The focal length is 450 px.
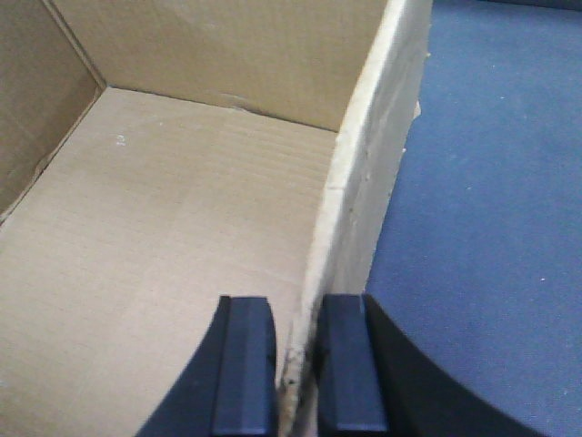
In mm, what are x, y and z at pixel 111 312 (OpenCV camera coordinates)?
(-120, 73, 302)

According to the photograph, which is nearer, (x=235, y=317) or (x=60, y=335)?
(x=235, y=317)

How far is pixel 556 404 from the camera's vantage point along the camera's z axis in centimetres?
40.9

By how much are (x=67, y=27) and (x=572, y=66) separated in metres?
0.651

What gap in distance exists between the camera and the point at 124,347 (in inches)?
11.40

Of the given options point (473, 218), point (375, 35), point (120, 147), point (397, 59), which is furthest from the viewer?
point (473, 218)

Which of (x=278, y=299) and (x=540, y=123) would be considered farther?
(x=540, y=123)

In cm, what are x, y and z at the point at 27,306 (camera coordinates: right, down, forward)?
(-18.1, 7.1, 31.2)

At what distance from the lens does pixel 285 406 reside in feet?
0.323

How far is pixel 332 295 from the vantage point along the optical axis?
105mm

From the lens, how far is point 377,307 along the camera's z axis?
103 millimetres

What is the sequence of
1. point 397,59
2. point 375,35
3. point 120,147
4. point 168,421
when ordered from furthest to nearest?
point 120,147, point 375,35, point 397,59, point 168,421

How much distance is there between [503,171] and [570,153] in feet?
0.294

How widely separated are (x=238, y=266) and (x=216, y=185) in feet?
0.228

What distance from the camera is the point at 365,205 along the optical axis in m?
0.166

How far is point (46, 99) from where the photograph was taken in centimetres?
36.7

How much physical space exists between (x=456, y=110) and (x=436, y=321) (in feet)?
0.957

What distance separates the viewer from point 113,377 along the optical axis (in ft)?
0.922

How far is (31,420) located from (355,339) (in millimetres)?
271

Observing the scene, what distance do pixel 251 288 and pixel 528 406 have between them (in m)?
0.297

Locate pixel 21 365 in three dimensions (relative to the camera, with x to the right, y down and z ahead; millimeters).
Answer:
(-174, 105, 293)

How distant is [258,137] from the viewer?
1.194 feet
